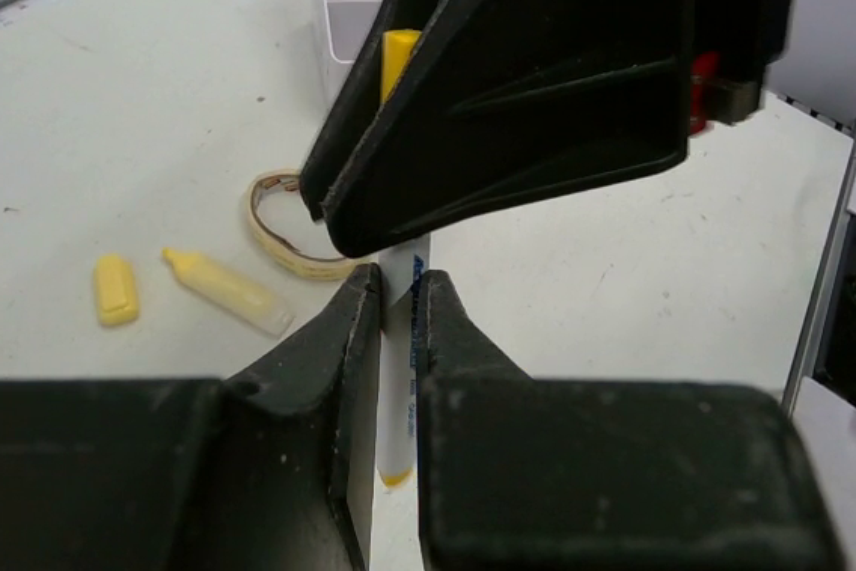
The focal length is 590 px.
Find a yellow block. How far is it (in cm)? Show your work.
Location: (116, 300)
Opposite edges: (112, 254), (119, 325)
Size in the image = sqrt((119 - 112)**2 + (325 - 254)**2) = 71 px
Actual size ~ 4.7 cm
Distance from the camera = focal length * actual size / size in the image = 590 * 4.7 / 71 = 39.1 cm
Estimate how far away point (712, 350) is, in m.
0.45
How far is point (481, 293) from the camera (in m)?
0.45
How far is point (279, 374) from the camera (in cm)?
8.2
